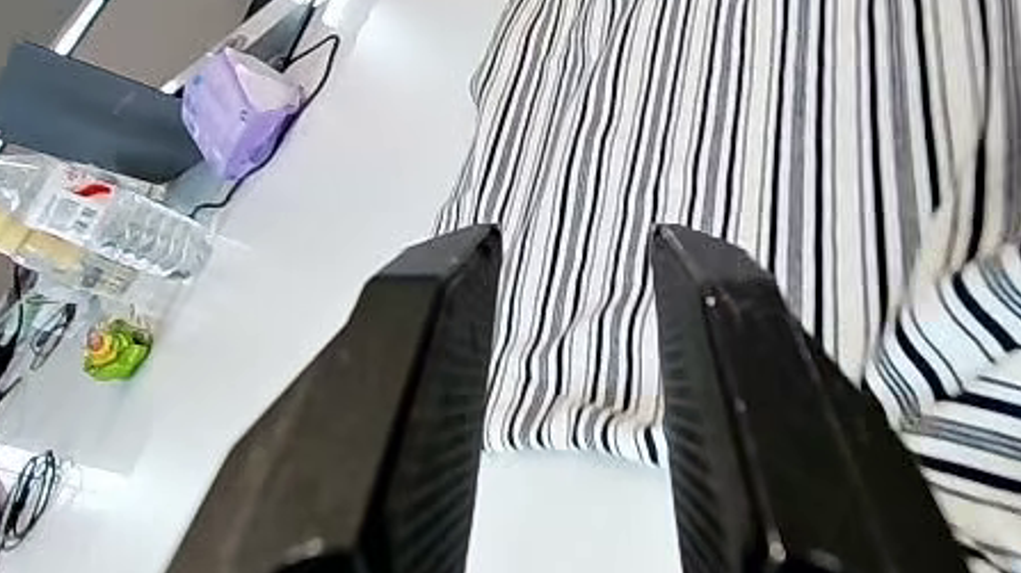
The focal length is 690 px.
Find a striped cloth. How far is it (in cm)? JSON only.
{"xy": [939, 62], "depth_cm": 23.3}
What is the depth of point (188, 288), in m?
0.697
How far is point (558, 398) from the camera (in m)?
0.273
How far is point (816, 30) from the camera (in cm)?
27.9
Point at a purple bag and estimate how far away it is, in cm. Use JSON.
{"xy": [238, 106], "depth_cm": 71.7}
